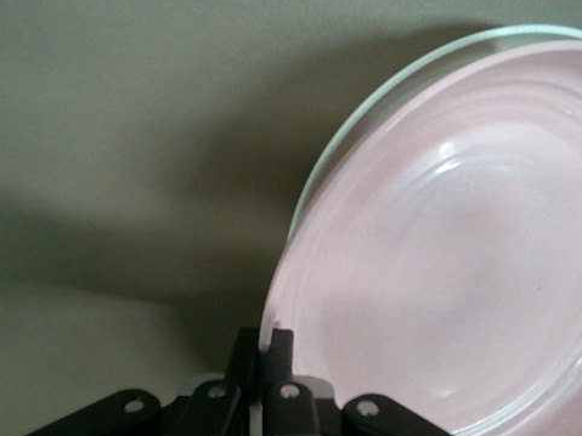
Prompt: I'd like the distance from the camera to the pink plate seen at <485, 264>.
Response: 8.1 inches

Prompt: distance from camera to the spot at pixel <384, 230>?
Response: 7.3 inches

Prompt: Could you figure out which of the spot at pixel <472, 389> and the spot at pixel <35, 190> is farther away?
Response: the spot at pixel <472, 389>

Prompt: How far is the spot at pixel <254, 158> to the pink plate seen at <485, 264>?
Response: 4.3 inches

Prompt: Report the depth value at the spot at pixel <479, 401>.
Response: 8.9 inches

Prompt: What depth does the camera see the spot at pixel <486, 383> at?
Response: 8.8 inches

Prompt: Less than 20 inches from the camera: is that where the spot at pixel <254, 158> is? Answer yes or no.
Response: yes

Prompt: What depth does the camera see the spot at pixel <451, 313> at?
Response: 8.3 inches

